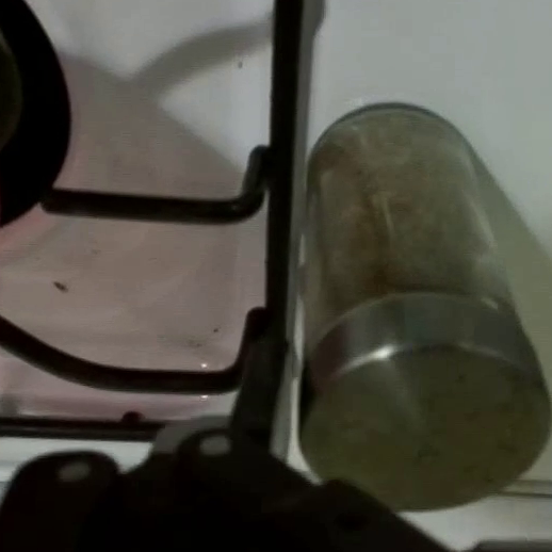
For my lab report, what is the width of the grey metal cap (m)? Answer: roughly 0.042 meters
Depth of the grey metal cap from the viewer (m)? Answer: roughly 0.134 meters
